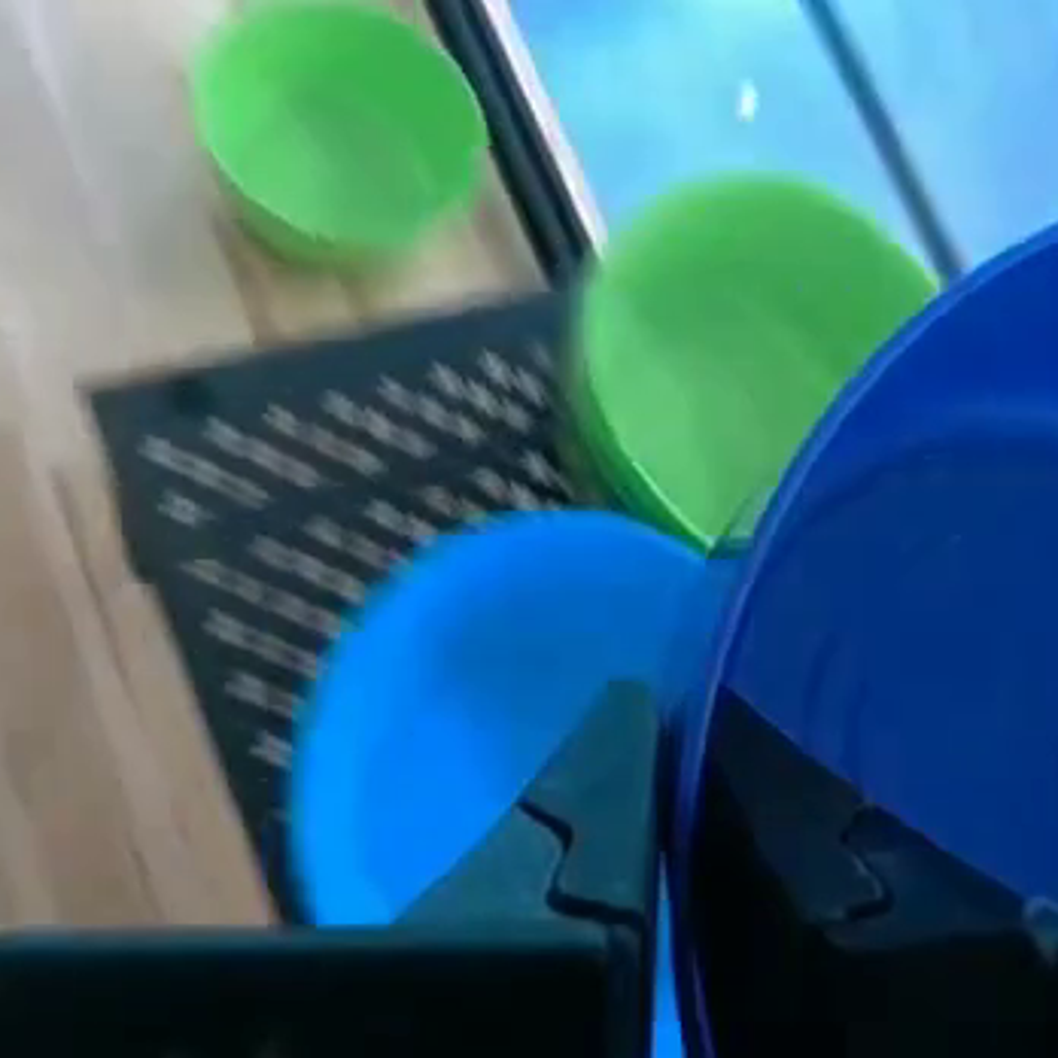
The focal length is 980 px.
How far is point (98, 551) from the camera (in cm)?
36.6
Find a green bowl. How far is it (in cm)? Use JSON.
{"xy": [752, 290], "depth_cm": 30.3}
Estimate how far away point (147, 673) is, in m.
0.360
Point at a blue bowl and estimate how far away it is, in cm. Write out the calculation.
Position in the image: (530, 612)
Endpoints: (292, 841), (638, 526)
Span in pixels = sqrt((638 - 292)^2 + (841 - 526)^2) = 468 px
Real span ≈ 10.2 cm
Depth = focal length * real span / span in pixels = 980 * 10.2 / 468 = 21.4 cm
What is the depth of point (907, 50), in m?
1.997
